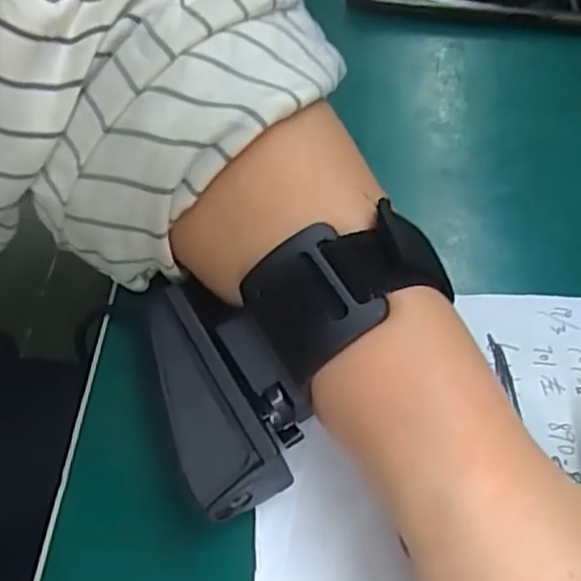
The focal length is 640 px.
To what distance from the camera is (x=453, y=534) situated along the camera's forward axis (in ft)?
0.48

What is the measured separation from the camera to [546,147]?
11.62 inches

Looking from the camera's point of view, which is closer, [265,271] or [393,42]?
[265,271]

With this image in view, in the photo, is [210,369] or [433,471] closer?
[433,471]

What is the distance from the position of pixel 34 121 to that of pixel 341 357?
12.0 cm

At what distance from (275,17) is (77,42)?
6.3 cm

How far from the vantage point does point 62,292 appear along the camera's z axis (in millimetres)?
463

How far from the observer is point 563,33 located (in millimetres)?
328

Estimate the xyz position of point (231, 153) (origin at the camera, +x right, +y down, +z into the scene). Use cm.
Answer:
(-1.7, -4.1, 19.2)

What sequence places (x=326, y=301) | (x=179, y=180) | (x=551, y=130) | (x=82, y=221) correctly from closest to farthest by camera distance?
1. (x=326, y=301)
2. (x=179, y=180)
3. (x=82, y=221)
4. (x=551, y=130)

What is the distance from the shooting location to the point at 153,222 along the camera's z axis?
0.20m

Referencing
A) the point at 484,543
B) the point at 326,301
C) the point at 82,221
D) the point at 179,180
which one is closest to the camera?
the point at 484,543

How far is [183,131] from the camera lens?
191 mm

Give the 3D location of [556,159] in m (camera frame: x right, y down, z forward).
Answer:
(0.127, -0.063, 0.291)

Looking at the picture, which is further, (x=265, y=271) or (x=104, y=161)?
(x=104, y=161)

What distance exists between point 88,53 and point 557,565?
0.20 m

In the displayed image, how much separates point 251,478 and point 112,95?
4.82 inches

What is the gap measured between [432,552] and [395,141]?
197 mm

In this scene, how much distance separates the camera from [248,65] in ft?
0.66

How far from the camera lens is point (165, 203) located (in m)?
0.20

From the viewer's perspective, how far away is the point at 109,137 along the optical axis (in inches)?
8.01

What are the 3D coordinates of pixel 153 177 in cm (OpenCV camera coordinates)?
(-3.9, -3.4, 19.5)
